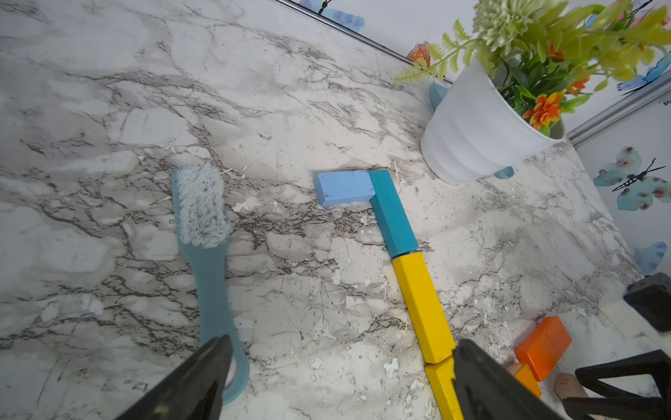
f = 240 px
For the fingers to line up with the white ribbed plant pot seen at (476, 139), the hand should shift fifteen centimetres right.
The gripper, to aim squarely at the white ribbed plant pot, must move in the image up.
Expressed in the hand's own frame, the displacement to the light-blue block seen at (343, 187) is one centimetre right, zero centimetres up and sixteen centimetres forward.
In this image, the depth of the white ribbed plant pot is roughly twenty-six centimetres.
